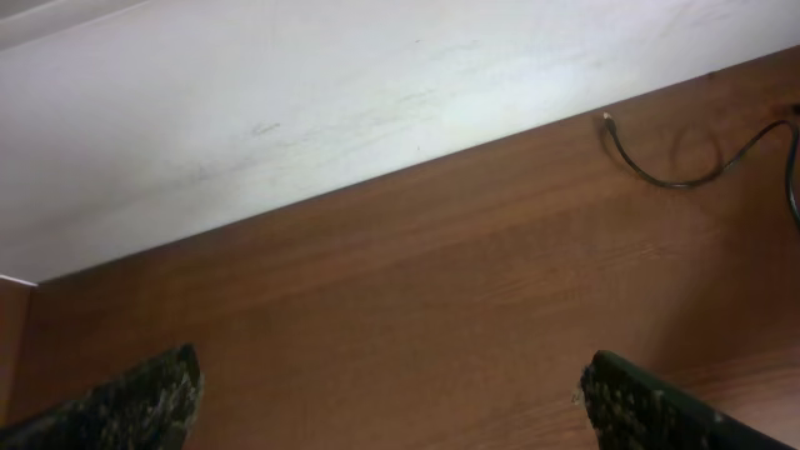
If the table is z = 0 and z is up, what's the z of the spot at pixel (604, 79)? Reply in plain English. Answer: Its height is 2.5 inches.
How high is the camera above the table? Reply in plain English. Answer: It's 21.6 inches up.
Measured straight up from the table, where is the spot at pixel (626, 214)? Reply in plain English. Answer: It's 0.0 inches up.
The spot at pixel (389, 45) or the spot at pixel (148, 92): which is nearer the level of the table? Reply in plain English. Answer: It's the spot at pixel (389, 45).
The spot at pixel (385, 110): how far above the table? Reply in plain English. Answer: Its height is 5.4 inches.
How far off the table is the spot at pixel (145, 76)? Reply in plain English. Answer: Its height is 11.6 inches.
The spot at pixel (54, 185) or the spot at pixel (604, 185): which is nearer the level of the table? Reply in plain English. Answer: It's the spot at pixel (604, 185).
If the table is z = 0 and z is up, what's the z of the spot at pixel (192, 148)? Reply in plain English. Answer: It's 7.1 inches up.
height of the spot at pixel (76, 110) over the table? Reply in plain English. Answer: Its height is 11.1 inches.
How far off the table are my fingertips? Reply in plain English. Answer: I'd estimate 17.7 inches.
